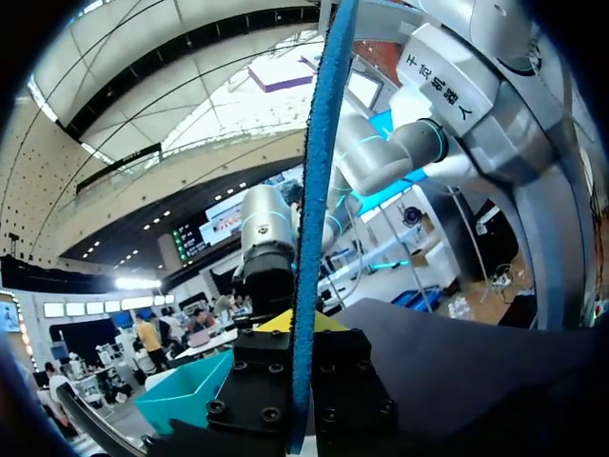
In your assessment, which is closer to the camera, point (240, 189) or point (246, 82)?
point (246, 82)

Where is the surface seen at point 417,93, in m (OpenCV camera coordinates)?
(0.294, -0.358, 0.360)

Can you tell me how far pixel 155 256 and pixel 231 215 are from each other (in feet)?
10.491

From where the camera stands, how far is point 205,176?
17.085 ft

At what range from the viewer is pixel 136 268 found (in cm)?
539.9

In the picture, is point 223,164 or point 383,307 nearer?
point 383,307

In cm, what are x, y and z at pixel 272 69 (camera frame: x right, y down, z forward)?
(-34.8, -189.9, 175.0)

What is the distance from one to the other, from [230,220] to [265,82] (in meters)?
4.983

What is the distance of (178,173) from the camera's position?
4889 millimetres

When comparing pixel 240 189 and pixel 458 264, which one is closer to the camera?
pixel 458 264

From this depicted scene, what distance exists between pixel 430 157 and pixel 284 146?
614.4cm

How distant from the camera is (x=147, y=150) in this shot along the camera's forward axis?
4008mm

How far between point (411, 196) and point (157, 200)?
6.362 metres

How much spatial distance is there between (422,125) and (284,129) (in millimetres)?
6095

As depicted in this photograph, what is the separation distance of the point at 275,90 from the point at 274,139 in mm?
4112

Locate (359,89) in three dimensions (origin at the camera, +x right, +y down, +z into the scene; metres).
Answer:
(0.903, -2.304, 2.516)

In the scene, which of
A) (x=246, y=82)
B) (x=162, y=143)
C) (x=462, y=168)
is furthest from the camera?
(x=162, y=143)

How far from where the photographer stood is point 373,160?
13.90 inches

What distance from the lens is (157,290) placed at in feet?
18.068

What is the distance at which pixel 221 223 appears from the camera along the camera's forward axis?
611.2 cm

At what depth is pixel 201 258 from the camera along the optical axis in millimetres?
5981

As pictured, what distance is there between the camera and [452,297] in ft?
5.175

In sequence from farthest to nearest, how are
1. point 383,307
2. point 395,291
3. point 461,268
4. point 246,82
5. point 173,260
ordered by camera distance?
point 173,260
point 246,82
point 395,291
point 461,268
point 383,307
